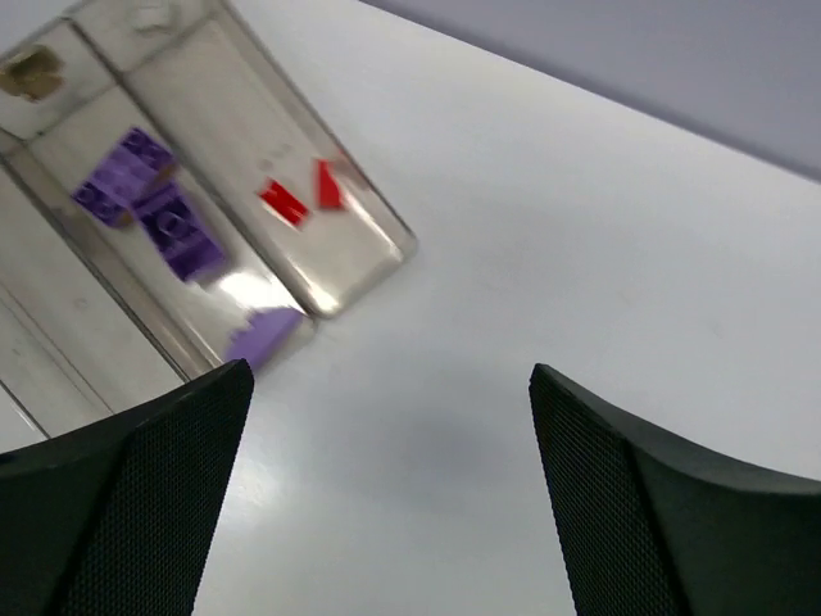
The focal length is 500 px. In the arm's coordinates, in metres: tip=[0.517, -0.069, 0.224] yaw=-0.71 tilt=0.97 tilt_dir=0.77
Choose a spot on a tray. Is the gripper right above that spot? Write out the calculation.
Tray: pixel (212, 96)
Spot straight below the gripper: (364, 359)
Error right in the picture ≈ -0.110 m
Error up in the picture ≈ 0.183 m
Picture right, in the arm's axes = (cos(yaw), sin(yaw)) = (cos(-0.71), sin(-0.71)) = (0.758, -0.652)
Picture up, in the arm's axes = (-sin(yaw), cos(yaw)) = (0.652, 0.758)
Move = error right * picture right + error up * picture up = -0.110 * (0.758, -0.652) + 0.183 * (0.652, 0.758) = (0.036, 0.210) m
New position = tip + move = (0.517, -0.069) + (0.036, 0.210) = (0.553, 0.141) m
Length of the move = sqrt(0.036^2 + 0.210^2) = 0.213 m
Lined up (within 0.02 m)? 0.213 >= 0.02, so no
